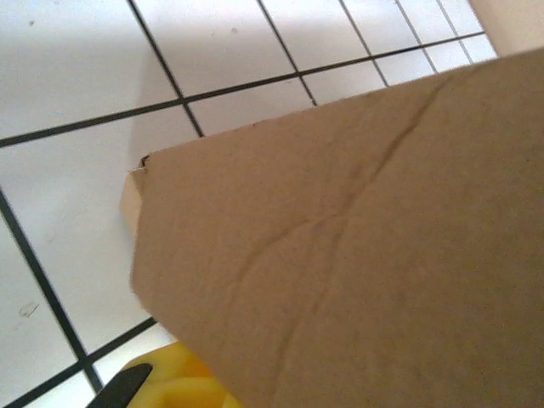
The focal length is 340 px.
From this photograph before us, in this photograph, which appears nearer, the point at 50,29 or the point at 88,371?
the point at 88,371

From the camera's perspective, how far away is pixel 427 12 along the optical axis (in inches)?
15.71

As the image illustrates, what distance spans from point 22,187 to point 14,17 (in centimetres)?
8.7

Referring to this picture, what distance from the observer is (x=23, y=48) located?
0.524ft

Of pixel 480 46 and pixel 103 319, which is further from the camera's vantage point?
pixel 480 46

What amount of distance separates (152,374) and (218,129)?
0.162 meters

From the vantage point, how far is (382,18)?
1.122 feet

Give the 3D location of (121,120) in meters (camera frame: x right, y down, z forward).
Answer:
(-0.078, -0.045, 0.175)

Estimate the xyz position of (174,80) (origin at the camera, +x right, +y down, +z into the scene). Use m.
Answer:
(-0.056, -0.074, 0.197)

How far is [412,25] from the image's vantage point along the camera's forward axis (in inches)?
14.57

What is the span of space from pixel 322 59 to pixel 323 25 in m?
0.038

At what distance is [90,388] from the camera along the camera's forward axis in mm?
137

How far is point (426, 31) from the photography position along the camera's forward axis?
15.11 inches

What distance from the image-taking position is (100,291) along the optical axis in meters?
0.148

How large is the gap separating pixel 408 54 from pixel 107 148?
1.036 ft

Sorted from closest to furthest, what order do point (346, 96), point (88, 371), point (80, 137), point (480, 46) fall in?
point (88, 371) < point (80, 137) < point (346, 96) < point (480, 46)

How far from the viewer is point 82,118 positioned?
0.540ft
